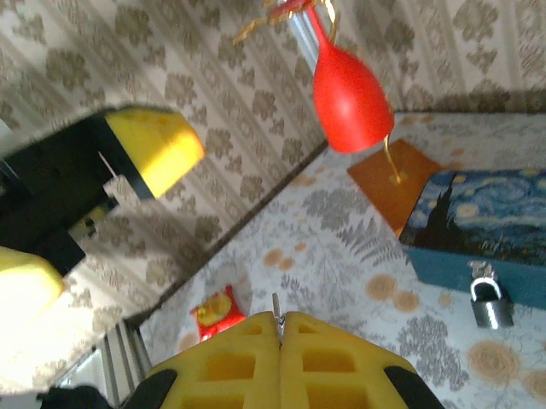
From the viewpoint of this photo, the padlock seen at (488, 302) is 32.6 centimeters away.
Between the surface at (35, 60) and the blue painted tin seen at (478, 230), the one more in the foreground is the blue painted tin seen at (478, 230).
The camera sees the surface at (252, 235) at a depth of 68.6 centimeters.
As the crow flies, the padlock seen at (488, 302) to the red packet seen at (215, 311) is 37.6 centimeters.
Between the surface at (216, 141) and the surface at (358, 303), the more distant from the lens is the surface at (216, 141).
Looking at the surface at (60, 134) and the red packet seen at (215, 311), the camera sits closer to the surface at (60, 134).
